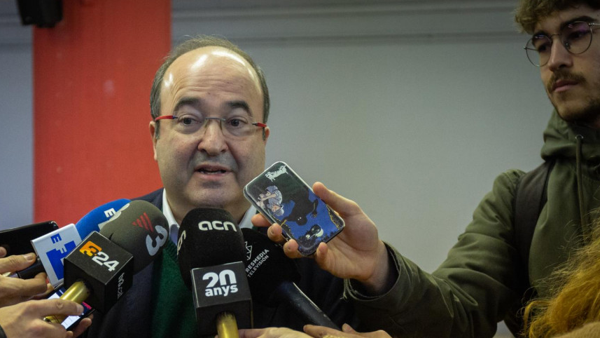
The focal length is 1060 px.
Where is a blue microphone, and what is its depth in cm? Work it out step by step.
Position in the image: (71, 238)
Edge pixels: (41, 264), (128, 199)
Size in the image = √((128 − 41)² + (264 − 199)²) = 109 px
Physical size ≈ 14.1 cm
Distance from the camera = focal length × physical size / size in the image = 1060 × 14.1 / 109 = 137.1 cm
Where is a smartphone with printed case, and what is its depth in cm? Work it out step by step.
Position in the image: (293, 207)
Edge pixels: (257, 176), (330, 239)
Size in the image = √((330 − 257)² + (239 − 176)²) = 96 px
Physical size ≈ 11.9 cm
Distance from the camera = focal length × physical size / size in the image = 1060 × 11.9 / 96 = 131.4 cm
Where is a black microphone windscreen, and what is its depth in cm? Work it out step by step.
Position in the image: (208, 241)
Edge pixels: (179, 263), (234, 221)
Size in the image = √((234 − 179)² + (263 − 221)²) = 69 px
Physical size ≈ 8.5 cm
Distance from the camera = focal length × physical size / size in the image = 1060 × 8.5 / 69 = 130.6 cm
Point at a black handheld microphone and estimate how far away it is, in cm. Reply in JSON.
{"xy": [217, 284], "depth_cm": 125.8}
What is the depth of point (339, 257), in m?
1.374
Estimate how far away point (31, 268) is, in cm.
148.3
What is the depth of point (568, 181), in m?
1.582
